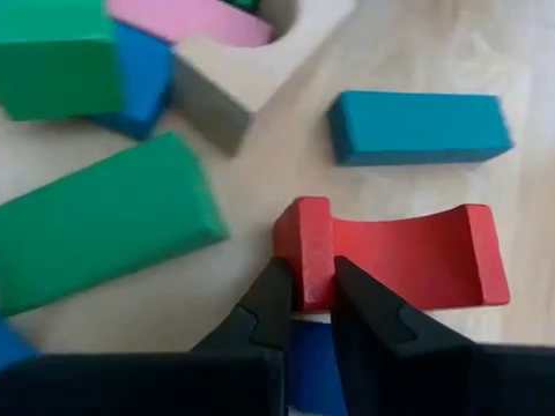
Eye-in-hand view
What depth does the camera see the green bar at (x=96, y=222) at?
Roughly 3.9in.
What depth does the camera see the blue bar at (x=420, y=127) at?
Roughly 5.4in.
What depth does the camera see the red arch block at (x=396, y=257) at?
Roughly 4.7in.
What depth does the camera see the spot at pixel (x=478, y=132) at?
Roughly 5.7in.
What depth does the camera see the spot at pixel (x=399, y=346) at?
Roughly 2.4in.
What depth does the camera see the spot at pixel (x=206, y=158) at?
Roughly 4.9in.
